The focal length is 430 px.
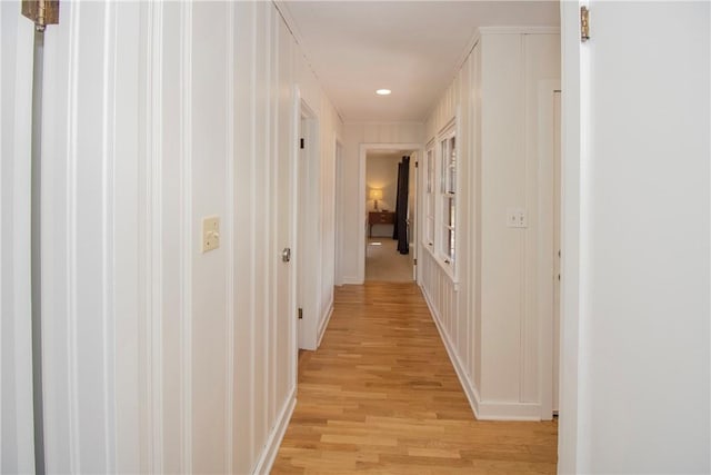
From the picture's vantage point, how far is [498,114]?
2598 mm

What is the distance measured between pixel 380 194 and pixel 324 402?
10.5 m

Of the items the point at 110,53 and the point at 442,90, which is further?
the point at 442,90

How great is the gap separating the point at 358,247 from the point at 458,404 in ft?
12.2

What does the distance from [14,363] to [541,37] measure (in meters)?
2.87

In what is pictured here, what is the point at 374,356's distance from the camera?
3637 mm

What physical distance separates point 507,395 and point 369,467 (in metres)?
1.03

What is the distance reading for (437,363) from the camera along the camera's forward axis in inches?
138

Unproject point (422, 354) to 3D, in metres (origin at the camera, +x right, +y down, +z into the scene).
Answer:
(0.58, 1.01, 3.71)

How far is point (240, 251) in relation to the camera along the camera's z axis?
5.53 feet

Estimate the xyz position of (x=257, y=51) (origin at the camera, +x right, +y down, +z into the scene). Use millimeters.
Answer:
(-429, -809, 1866)

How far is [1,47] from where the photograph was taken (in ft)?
2.62

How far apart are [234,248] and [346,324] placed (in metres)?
3.05

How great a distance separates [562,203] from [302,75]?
238cm

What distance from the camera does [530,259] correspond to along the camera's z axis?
2643 millimetres

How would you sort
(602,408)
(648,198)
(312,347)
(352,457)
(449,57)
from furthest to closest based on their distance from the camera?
(312,347), (449,57), (352,457), (602,408), (648,198)

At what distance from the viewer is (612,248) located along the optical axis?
942 millimetres

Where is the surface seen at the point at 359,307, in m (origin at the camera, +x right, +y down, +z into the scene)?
(0.05, 0.85, 5.17)

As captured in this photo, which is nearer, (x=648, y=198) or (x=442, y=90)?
(x=648, y=198)

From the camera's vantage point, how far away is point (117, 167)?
893mm

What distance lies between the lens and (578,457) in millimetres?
1076

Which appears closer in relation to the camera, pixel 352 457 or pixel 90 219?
pixel 90 219

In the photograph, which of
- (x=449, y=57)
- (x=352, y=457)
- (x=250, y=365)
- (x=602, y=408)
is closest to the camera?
(x=602, y=408)
